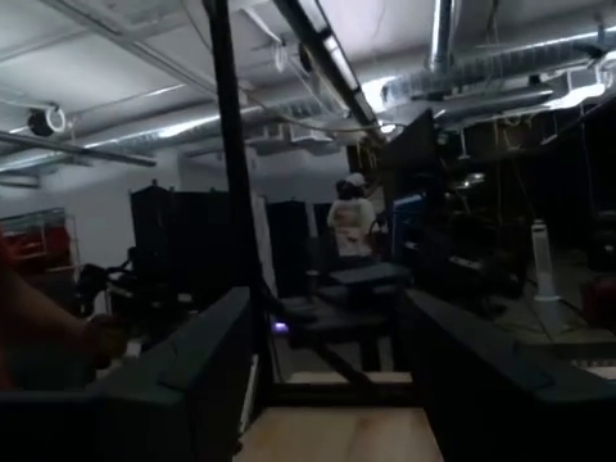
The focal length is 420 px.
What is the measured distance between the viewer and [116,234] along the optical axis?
511.9 centimetres

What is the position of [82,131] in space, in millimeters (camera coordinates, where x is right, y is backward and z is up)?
(-2867, -5192, 1264)

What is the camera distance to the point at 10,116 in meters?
4.55

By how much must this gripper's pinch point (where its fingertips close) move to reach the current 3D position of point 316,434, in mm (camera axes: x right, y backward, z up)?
(7, -593, -324)

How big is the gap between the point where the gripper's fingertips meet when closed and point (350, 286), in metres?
1.25

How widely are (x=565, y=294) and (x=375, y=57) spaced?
3224 mm

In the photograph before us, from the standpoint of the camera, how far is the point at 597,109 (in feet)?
15.30

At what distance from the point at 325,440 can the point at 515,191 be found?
4912 mm

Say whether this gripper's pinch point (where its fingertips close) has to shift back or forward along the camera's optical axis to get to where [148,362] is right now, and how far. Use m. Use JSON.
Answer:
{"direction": "back", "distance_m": 0.043}

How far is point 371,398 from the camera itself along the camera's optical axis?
79.8 cm

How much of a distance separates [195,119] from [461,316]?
545.6cm

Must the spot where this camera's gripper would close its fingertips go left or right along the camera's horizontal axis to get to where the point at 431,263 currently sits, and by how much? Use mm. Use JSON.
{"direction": "right", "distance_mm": 182}

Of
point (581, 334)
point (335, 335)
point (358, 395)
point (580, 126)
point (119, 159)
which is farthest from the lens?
point (119, 159)

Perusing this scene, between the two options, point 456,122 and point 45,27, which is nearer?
point 45,27

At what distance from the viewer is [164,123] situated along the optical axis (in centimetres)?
519.7

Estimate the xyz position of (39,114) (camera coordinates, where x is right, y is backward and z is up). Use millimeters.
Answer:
(-3105, -4683, 1341)

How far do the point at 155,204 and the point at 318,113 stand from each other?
242.3cm

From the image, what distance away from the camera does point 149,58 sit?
3.89 metres

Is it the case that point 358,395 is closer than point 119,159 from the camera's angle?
Yes

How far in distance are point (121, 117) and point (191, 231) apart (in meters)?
2.49

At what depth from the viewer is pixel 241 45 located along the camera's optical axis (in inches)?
162.54

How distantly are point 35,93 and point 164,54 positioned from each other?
1.58 meters

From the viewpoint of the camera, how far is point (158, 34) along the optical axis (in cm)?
364.9

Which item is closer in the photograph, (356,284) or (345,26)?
(356,284)

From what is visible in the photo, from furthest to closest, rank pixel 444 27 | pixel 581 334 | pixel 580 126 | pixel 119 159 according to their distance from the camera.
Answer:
pixel 119 159, pixel 580 126, pixel 444 27, pixel 581 334

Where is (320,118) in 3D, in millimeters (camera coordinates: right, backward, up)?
(143, -5155, 1378)

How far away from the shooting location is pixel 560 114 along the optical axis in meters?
4.81
